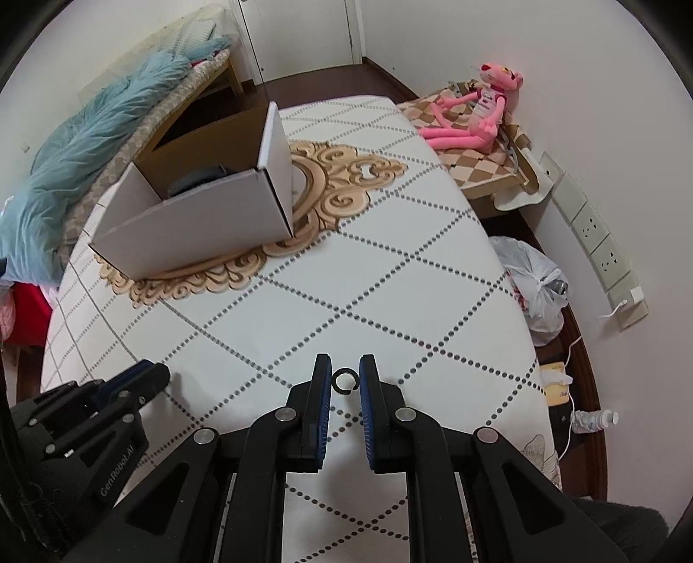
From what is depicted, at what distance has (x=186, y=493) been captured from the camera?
0.039 m

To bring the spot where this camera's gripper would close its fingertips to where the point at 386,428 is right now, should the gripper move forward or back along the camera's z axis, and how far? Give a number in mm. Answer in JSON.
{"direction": "back", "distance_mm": 60}

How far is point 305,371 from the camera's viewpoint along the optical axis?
156mm

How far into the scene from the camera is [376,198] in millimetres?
215

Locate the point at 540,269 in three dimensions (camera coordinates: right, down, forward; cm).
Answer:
(41.8, -5.4, 45.7)

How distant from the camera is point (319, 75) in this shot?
5.181 ft

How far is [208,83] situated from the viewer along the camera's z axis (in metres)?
1.024

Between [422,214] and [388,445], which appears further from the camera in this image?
[422,214]

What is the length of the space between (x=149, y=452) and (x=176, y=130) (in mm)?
2197

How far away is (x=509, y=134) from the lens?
516mm

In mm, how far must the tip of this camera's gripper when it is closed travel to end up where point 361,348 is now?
32

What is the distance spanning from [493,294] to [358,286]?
0.309ft

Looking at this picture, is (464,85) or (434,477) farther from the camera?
(464,85)

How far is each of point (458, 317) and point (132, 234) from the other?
0.805 feet

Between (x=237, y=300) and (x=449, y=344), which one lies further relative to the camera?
(x=237, y=300)

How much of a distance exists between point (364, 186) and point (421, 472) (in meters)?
0.222

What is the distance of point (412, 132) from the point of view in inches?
10.34

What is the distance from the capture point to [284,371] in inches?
6.20

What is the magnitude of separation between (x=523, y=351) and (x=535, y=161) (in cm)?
61.6

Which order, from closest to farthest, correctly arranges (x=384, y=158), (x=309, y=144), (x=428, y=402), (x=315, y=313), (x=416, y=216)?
(x=428, y=402)
(x=315, y=313)
(x=416, y=216)
(x=384, y=158)
(x=309, y=144)

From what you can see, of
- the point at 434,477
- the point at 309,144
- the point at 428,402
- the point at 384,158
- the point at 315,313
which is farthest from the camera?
the point at 309,144

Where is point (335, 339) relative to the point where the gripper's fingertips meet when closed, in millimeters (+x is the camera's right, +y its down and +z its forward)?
(-6, -8, 34)

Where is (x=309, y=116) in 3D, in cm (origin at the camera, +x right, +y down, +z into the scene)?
(-4.9, -24.5, 30.7)

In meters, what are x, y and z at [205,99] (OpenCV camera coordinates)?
(-1.217, -1.706, 1.634)

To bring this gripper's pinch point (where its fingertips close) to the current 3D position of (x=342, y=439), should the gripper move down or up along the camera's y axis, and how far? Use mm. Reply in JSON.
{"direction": "down", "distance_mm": 45}

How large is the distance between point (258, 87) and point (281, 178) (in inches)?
88.80

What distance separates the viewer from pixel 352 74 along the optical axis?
151.2 centimetres
